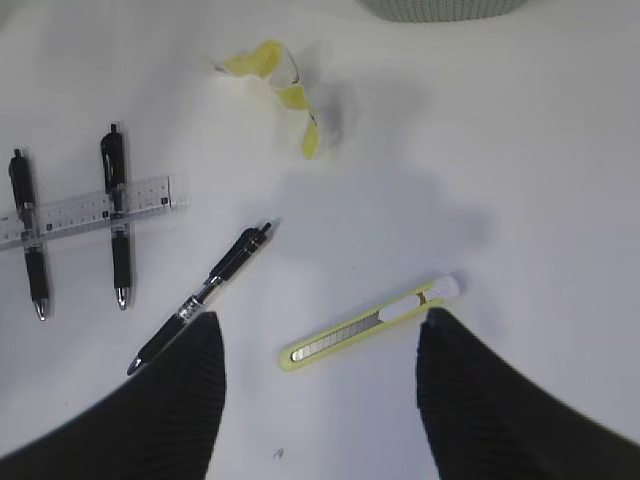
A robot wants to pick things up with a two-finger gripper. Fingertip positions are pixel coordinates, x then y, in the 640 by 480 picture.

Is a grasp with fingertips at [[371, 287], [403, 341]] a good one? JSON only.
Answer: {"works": true}

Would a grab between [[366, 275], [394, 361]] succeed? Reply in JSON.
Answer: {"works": true}

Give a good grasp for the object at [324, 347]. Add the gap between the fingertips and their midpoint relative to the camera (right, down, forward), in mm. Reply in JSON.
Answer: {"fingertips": [[353, 298], [377, 352]], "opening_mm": 38, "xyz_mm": [29, 68, 321]}

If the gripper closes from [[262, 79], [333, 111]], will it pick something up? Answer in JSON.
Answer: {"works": false, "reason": "finger_hits_object"}

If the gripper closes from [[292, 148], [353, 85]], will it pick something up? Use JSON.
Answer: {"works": false, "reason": "slips"}

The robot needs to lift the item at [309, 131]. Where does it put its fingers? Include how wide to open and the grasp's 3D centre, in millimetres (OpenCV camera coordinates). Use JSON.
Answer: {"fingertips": [[283, 37], [290, 124]], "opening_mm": 70, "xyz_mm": [-26, -104, 364]}

